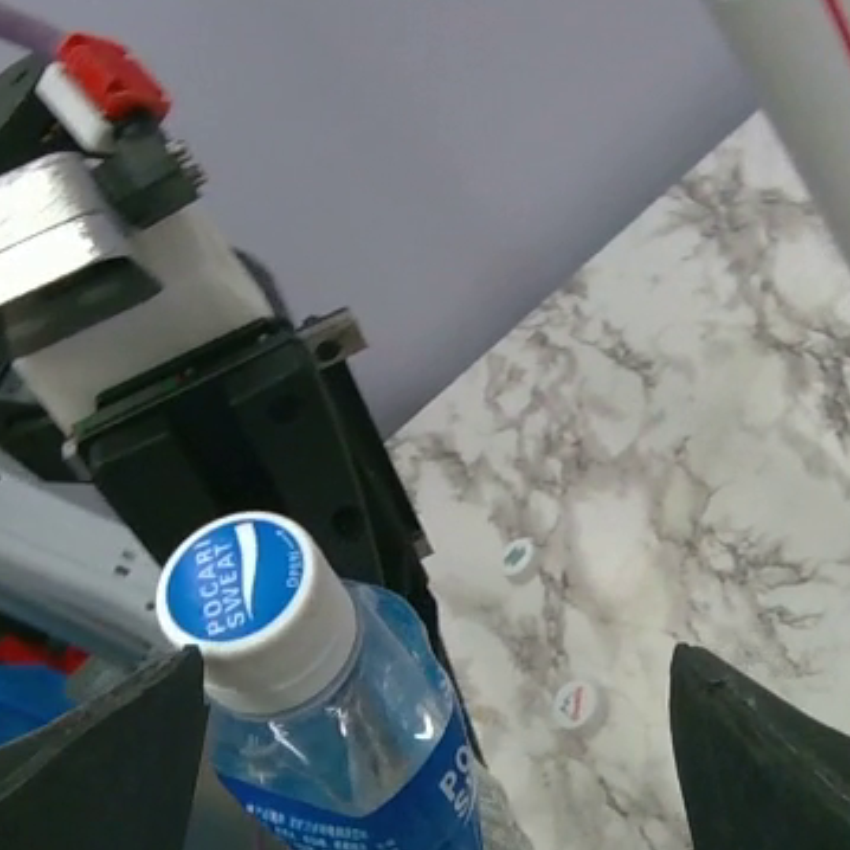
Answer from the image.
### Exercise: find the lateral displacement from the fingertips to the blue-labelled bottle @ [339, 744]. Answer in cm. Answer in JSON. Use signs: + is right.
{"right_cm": -1.9}

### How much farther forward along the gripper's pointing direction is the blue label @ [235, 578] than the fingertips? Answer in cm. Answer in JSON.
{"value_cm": 1.6}

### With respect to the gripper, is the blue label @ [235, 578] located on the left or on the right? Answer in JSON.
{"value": "left"}

